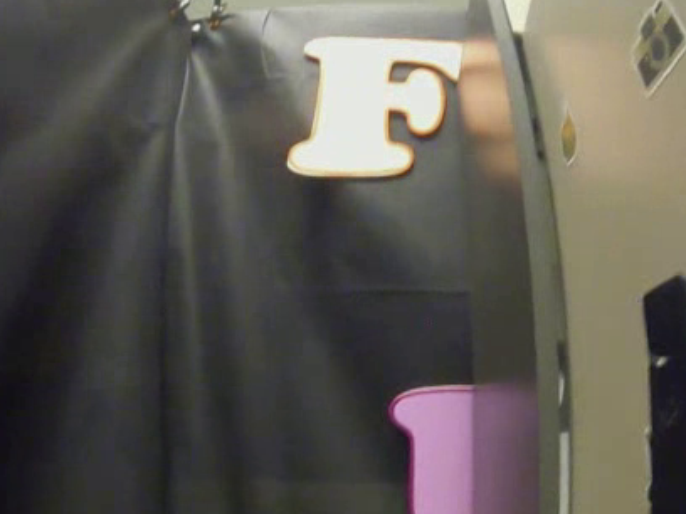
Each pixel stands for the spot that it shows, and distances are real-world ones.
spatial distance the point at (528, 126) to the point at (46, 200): 44 cm.
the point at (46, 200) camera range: 47 cm.
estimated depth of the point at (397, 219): 70 cm.
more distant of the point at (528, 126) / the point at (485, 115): The point at (485, 115).
